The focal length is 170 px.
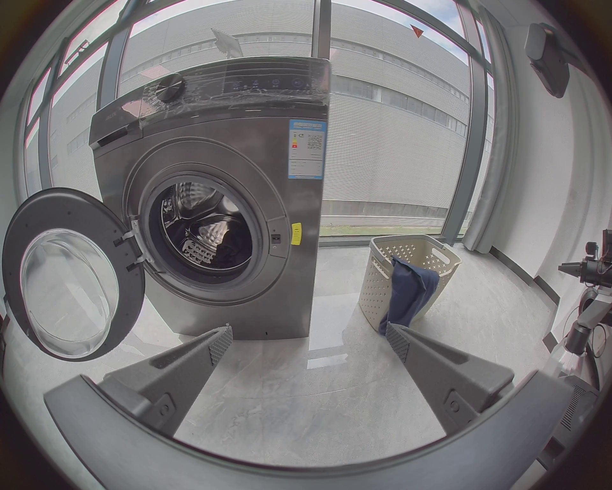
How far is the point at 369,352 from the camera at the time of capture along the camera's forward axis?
1.856 feet

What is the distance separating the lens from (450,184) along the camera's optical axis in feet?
3.978

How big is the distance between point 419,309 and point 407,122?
4.084 ft

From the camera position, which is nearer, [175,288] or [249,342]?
[175,288]

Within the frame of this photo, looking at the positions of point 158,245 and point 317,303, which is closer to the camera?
point 158,245

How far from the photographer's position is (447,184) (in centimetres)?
121.0

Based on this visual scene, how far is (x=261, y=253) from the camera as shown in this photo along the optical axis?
15.32 inches

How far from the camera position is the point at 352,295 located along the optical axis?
2.749 feet

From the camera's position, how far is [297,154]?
11.12 inches

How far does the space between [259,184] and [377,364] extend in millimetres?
714

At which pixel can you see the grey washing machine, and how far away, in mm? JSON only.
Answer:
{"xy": [306, 269], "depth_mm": 424}

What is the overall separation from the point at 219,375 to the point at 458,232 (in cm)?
213.0

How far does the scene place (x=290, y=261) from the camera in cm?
40.5

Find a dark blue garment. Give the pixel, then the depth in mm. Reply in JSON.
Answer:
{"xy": [408, 293], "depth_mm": 437}

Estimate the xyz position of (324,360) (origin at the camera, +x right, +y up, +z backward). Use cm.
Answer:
(7.1, -43.4, -54.4)

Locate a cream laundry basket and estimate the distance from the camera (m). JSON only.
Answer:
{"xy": [446, 253], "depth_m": 0.609}

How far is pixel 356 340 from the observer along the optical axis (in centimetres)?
61.2

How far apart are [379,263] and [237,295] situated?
0.487 metres

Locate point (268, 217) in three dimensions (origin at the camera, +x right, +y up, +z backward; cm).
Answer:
(-8.1, 5.9, -35.1)

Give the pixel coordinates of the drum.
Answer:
(203,226)

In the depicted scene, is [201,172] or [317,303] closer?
[201,172]
